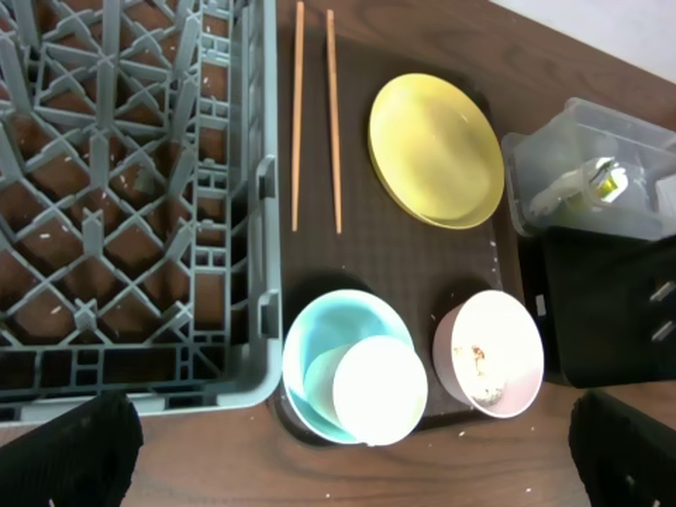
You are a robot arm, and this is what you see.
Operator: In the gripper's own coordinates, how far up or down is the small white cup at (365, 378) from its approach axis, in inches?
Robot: The gripper should go 5.8 inches down.
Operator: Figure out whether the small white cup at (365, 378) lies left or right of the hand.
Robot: Pretty sure it's right.
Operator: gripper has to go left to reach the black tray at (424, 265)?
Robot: No.
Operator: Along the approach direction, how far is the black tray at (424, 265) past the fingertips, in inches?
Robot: Something like 14.0 inches.
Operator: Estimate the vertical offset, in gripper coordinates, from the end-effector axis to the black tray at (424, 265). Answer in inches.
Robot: Move the gripper 5.9 inches down.
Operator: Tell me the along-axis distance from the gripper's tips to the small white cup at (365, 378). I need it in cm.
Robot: Estimated 18.0 centimetres.
